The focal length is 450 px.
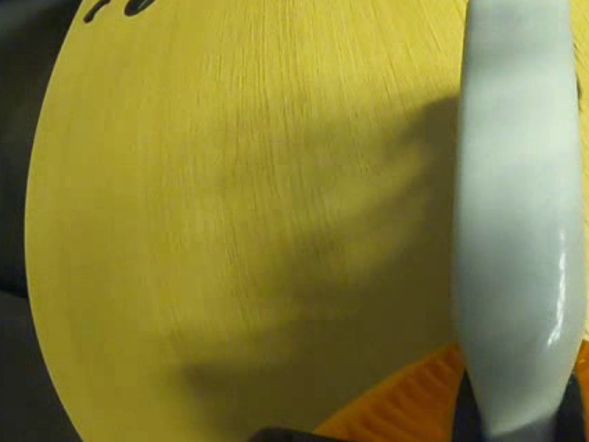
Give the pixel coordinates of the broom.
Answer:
[521, 187]

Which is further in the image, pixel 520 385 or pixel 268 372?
pixel 268 372

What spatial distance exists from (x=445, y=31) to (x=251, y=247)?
15.9cm

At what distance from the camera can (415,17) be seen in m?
0.210

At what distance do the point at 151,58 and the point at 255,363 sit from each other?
0.766ft

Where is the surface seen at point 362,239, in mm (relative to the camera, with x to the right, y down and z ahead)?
(30, 9, 194)

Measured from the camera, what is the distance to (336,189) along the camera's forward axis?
0.207 metres

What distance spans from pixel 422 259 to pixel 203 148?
5.59 inches

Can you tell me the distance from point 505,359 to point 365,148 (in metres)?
0.141

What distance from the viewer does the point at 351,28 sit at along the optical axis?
22.6cm

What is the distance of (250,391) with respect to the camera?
0.678ft

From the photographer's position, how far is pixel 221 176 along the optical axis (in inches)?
9.44

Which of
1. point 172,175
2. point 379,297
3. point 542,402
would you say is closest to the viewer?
point 542,402

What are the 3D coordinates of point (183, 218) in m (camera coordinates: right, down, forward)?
(-0.063, 0.001, 0.245)

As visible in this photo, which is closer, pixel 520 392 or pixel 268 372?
pixel 520 392

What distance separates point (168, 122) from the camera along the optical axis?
271mm

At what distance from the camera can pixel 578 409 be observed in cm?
8.3

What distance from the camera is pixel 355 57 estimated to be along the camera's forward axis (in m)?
0.220
